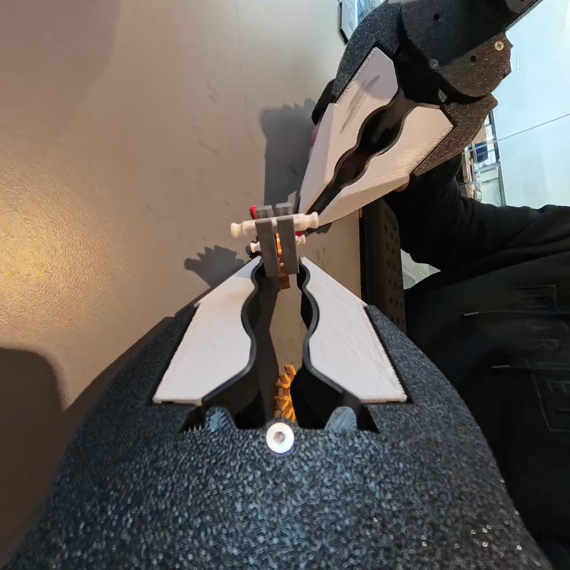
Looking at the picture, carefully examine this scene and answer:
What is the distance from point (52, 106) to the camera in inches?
3.39

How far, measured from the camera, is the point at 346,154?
0.434ft

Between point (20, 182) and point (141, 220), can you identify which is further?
point (141, 220)

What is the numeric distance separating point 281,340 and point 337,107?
14.2cm

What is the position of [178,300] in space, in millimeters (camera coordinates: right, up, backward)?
(-51, -7, -114)

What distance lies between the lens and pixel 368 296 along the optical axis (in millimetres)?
258

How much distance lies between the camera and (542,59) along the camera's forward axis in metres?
2.528

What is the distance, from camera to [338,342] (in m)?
0.079

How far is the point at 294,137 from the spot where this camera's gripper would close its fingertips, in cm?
11.7

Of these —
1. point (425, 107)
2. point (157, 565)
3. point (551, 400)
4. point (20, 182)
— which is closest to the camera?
point (157, 565)

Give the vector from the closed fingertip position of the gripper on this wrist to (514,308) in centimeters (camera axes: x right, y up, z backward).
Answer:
(29.3, -4.6, -15.4)

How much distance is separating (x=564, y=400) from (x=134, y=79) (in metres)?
0.448

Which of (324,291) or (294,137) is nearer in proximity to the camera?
(324,291)

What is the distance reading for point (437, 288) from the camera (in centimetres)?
38.5

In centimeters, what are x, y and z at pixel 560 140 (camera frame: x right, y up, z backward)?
(270.6, 141.9, -235.0)

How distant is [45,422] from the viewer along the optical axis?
0.077 metres

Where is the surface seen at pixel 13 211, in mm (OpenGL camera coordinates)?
(-87, 24, -77)

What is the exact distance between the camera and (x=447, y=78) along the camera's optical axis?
13.4 centimetres

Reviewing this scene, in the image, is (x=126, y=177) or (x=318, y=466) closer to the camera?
(x=318, y=466)

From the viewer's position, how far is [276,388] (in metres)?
0.155

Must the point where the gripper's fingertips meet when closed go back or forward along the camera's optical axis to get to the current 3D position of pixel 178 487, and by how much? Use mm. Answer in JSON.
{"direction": "back", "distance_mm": 107}

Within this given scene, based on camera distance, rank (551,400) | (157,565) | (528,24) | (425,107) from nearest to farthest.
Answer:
(157,565) → (425,107) → (551,400) → (528,24)

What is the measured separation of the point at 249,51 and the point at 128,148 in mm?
130

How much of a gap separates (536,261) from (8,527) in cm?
49.7

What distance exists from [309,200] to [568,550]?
39.9 cm

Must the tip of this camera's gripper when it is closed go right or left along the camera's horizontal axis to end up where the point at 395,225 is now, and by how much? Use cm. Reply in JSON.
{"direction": "right", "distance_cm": 14.9}

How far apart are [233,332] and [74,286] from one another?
60 millimetres
